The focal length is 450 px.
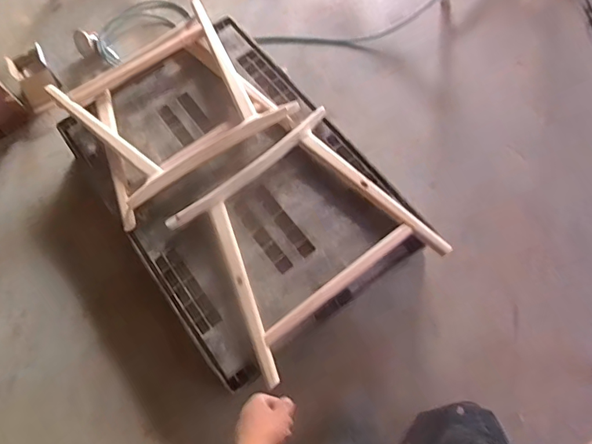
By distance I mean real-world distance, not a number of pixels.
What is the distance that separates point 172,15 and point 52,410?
1.616 metres

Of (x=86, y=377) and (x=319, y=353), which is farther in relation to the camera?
(x=86, y=377)

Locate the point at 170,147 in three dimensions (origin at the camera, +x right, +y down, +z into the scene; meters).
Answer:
(-0.448, -0.266, 1.612)

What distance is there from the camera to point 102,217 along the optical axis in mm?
1522

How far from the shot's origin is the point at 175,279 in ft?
4.660

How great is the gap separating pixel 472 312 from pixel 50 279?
1.398 metres

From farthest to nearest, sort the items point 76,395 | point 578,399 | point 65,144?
point 65,144
point 76,395
point 578,399

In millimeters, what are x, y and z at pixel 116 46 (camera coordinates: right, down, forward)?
(-760, -743, 1902)

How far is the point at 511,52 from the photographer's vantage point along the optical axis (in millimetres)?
1803

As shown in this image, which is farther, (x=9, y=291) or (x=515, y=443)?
(x=9, y=291)

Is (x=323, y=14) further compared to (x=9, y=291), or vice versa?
(x=323, y=14)

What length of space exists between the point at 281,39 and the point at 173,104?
601 mm

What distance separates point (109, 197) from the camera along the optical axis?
5.041 feet

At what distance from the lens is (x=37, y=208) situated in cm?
159.8

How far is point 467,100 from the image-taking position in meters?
1.801

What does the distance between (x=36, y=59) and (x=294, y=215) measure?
1248 millimetres

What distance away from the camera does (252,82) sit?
1.692 meters

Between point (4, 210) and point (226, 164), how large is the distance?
826mm

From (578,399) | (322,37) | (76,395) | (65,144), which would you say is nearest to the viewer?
(578,399)

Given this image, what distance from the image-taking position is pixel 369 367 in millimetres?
1356

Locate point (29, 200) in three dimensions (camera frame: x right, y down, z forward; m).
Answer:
(-0.960, -0.076, 1.613)

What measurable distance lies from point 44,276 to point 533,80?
195.7cm

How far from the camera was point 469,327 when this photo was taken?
138.2 cm
